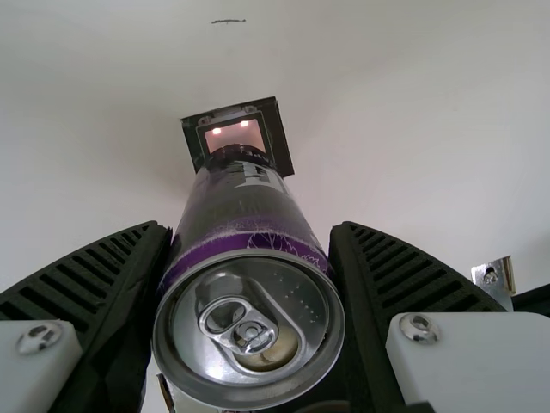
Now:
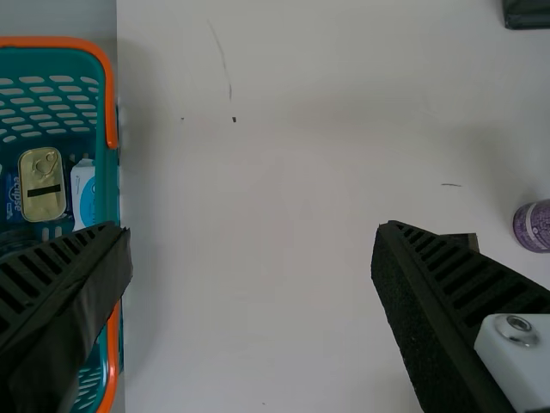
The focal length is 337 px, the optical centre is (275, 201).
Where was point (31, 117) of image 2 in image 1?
out of view
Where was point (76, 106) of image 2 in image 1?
out of view
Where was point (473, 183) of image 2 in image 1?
[268, 12]
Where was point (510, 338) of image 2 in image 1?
on the gripper
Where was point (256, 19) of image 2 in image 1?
out of view
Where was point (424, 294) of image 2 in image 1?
on the gripper
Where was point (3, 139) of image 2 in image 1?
out of view
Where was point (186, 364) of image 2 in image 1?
out of view
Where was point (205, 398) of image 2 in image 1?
out of view
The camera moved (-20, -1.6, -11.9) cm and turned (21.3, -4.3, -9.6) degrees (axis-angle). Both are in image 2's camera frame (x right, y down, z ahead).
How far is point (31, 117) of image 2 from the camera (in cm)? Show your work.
Match in image 1: out of view, so can't triangulate
Depth ≈ 44.2 cm
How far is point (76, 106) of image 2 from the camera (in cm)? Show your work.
Match in image 1: out of view, so can't triangulate
Depth ≈ 43.1 cm
